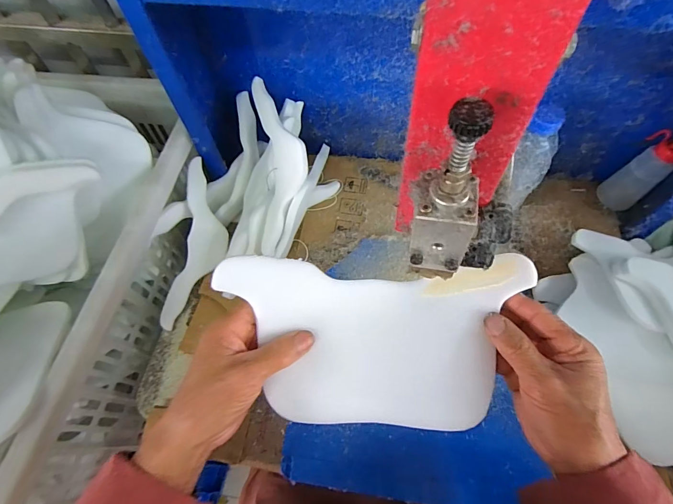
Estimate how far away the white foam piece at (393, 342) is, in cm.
29.8
